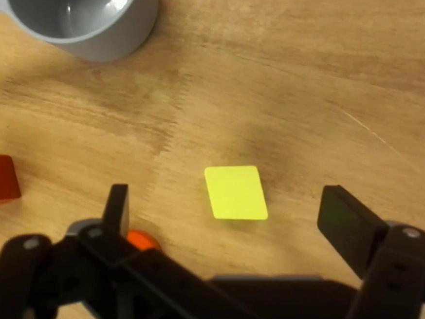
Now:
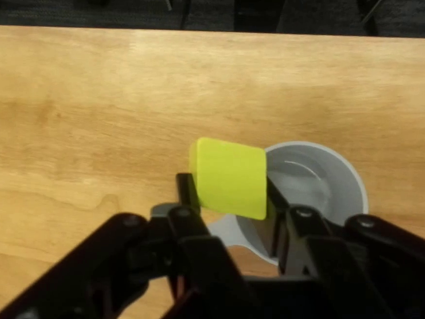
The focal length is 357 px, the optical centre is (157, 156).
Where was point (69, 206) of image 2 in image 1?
out of view
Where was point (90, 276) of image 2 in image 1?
on the gripper
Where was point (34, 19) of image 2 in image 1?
out of view
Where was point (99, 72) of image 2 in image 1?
out of view
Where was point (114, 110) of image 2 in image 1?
out of view
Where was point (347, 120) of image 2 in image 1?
out of view
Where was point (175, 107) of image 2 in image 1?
out of view
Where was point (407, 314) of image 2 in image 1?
on the gripper
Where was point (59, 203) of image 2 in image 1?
out of view
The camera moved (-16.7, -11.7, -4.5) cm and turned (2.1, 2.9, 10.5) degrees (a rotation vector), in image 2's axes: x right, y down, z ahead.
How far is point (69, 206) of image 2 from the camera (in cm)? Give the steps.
In image 1: out of view, so can't triangulate
Estimated depth ≈ 33.3 cm
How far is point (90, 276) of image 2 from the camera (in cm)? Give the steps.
In image 1: it moves with the camera, so can't triangulate
Estimated depth ≈ 9.3 cm
